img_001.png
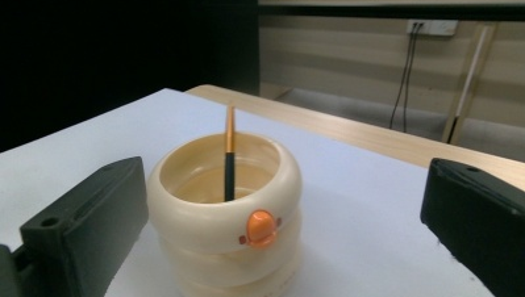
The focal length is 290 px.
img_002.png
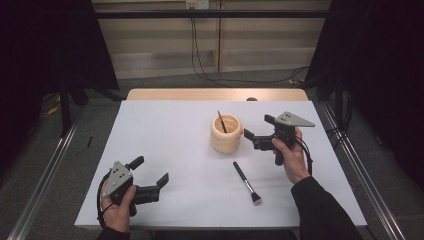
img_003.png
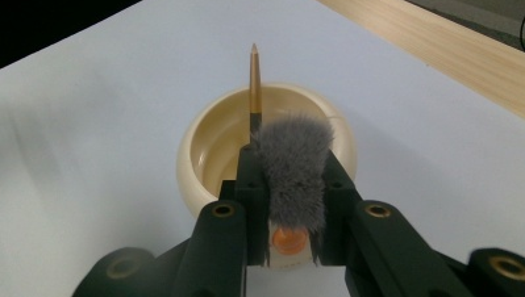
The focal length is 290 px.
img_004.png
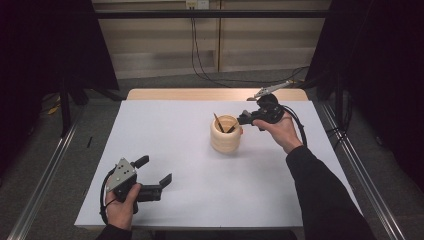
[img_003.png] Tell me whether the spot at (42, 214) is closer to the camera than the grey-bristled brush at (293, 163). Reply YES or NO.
NO
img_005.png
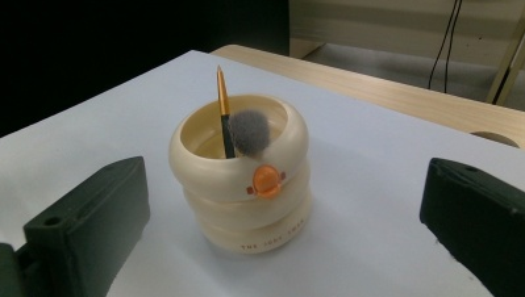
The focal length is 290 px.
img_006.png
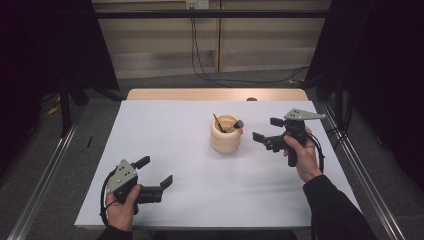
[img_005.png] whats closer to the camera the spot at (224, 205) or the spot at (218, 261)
The spot at (224, 205)
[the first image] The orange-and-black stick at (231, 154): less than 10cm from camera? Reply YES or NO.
NO
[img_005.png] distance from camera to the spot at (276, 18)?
128.1cm
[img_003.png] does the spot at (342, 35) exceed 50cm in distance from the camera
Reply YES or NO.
NO
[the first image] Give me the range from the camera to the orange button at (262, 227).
15.0cm
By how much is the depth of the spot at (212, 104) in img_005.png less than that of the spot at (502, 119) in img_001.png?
95.4cm
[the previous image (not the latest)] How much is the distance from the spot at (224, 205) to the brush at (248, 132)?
6.5cm
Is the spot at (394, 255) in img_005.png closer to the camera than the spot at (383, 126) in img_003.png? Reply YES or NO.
YES
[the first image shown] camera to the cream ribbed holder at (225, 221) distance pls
14.8cm
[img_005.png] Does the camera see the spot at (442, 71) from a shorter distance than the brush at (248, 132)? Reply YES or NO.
NO
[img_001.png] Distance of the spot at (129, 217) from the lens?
7.7cm
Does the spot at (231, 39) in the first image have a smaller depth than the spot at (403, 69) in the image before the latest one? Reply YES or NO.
YES
